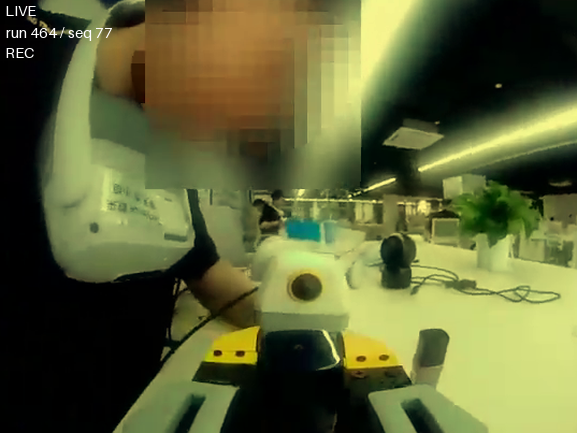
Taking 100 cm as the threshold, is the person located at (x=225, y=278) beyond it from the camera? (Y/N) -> N
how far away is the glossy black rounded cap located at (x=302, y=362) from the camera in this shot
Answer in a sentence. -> The glossy black rounded cap located at (x=302, y=362) sits 7.9 cm from the camera.
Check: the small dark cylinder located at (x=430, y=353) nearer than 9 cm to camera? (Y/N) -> N
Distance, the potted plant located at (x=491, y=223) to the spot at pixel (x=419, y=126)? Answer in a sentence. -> The straight-line distance between the potted plant located at (x=491, y=223) and the spot at pixel (x=419, y=126) is 333.8 cm.
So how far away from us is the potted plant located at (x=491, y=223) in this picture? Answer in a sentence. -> From where the picture was taken, the potted plant located at (x=491, y=223) is about 51.9 cm away.
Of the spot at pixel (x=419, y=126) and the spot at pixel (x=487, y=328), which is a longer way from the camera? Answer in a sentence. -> In this photo, of the spot at pixel (x=419, y=126) and the spot at pixel (x=487, y=328), the more distant one is the spot at pixel (x=419, y=126).
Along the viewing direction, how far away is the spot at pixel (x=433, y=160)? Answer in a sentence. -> Looking through the camera, the spot at pixel (x=433, y=160) is about 429.5 cm away.
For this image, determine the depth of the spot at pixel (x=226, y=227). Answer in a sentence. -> The distance between the camera and the spot at pixel (x=226, y=227) comes out to 153.2 cm.
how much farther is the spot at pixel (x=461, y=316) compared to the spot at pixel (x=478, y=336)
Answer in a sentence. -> The range offset of the spot at pixel (x=461, y=316) beyond the spot at pixel (x=478, y=336) is 8.1 cm.
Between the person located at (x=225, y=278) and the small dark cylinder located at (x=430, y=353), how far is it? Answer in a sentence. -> The distance separating the small dark cylinder located at (x=430, y=353) and the person located at (x=225, y=278) is roughly 36.7 cm.
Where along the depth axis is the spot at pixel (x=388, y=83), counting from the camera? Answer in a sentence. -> In this image, the depth of the spot at pixel (x=388, y=83) is roughly 241.4 cm.
